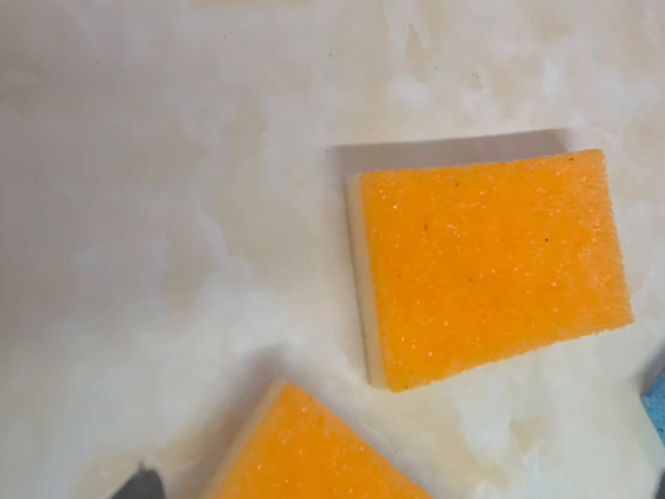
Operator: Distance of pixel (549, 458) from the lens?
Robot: Roughly 263 mm.
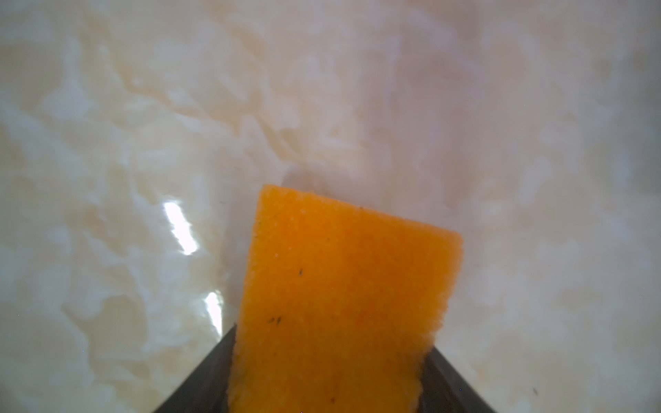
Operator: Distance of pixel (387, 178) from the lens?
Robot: Roughly 108 mm.
